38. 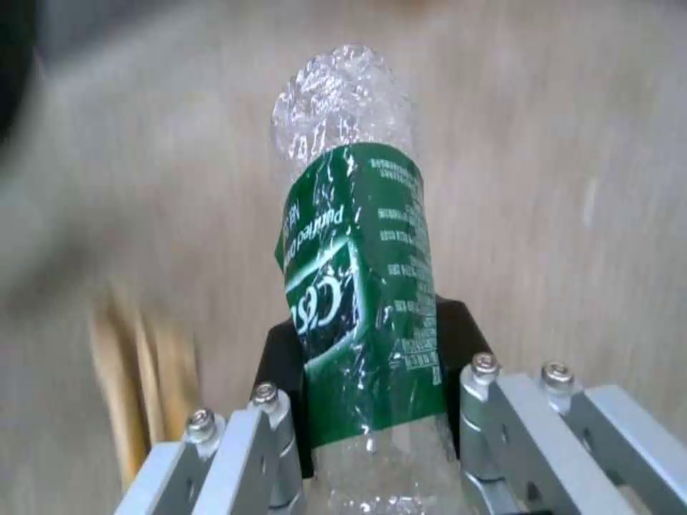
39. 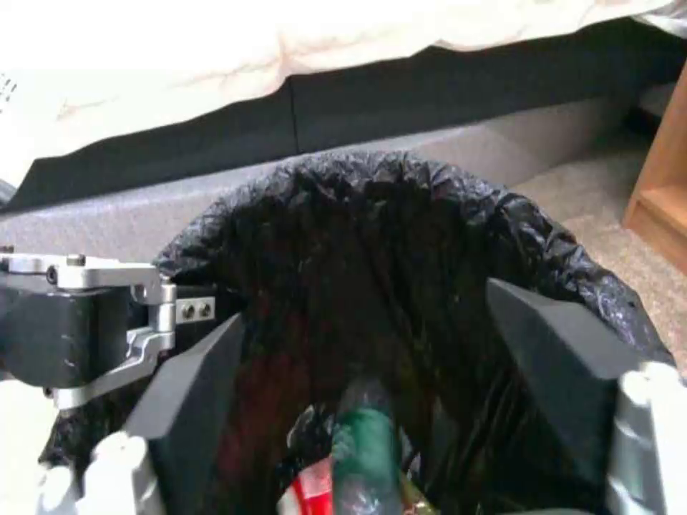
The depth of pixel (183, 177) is 54.7 cm.
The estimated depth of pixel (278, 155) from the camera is 56.0 cm.
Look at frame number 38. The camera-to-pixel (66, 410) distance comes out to 36.2 cm.
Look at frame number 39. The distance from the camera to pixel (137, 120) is 47.7 cm.
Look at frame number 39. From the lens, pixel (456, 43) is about 48.0 cm away.
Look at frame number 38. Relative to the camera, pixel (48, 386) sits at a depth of 37.6 cm.
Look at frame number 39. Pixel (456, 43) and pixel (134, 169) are 48.9 cm apart.
